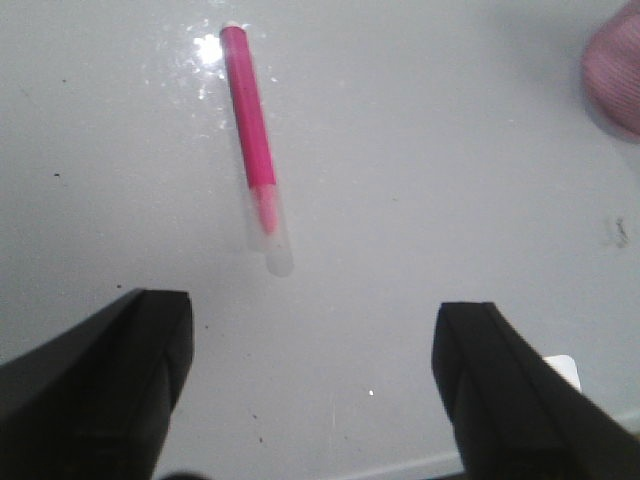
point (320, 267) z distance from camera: 27 centimetres.
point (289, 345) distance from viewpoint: 26 centimetres.
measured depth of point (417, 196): 28 centimetres.
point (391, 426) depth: 26 centimetres.
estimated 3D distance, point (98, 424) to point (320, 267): 20 centimetres.
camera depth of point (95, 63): 29 centimetres.
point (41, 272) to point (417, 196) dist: 21 centimetres.
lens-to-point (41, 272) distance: 27 centimetres.
